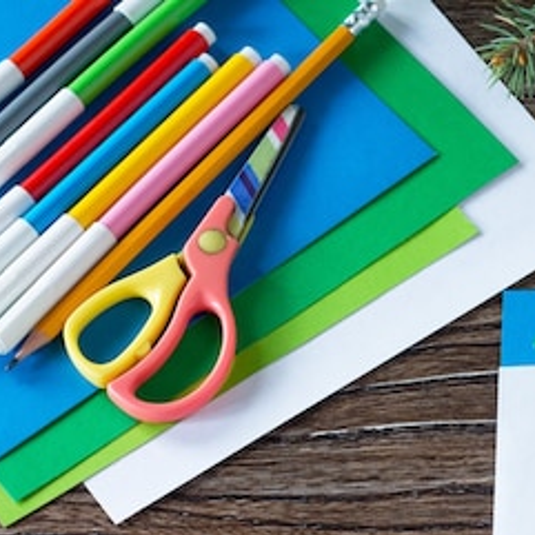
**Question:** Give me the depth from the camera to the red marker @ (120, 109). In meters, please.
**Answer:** 0.854

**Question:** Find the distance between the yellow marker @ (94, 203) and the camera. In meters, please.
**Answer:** 0.840

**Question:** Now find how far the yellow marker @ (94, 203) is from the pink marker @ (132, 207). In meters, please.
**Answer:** 0.013

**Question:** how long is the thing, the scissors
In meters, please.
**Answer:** 0.119

